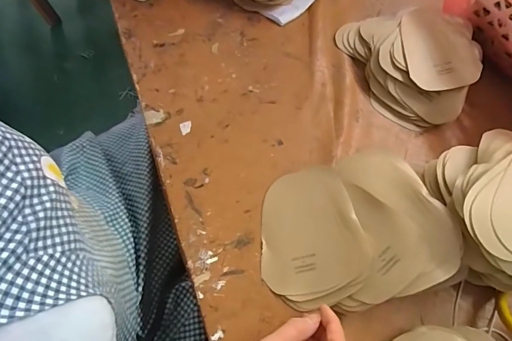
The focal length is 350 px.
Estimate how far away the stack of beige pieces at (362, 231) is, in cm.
37.6
